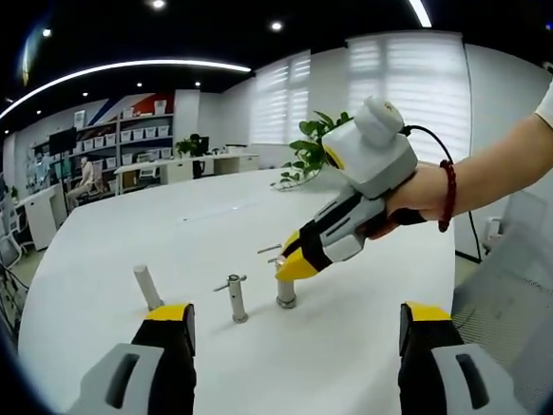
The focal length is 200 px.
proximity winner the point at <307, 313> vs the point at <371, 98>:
The point at <371, 98>.
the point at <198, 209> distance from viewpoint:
23.1 inches.
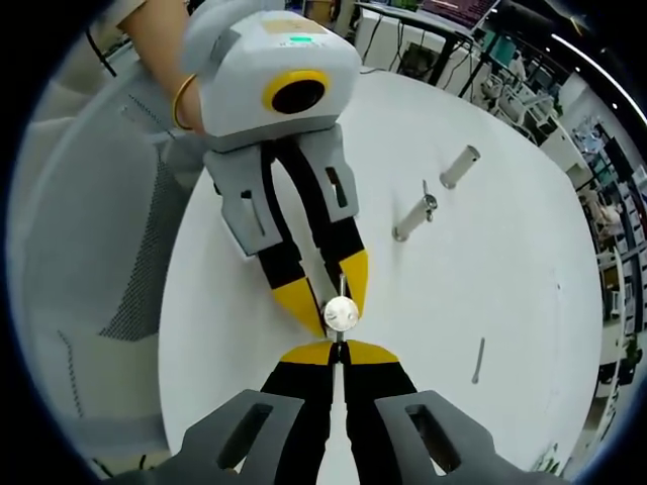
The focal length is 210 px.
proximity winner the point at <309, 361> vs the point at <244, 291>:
The point at <309, 361>.
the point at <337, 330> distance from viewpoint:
4.3 inches.
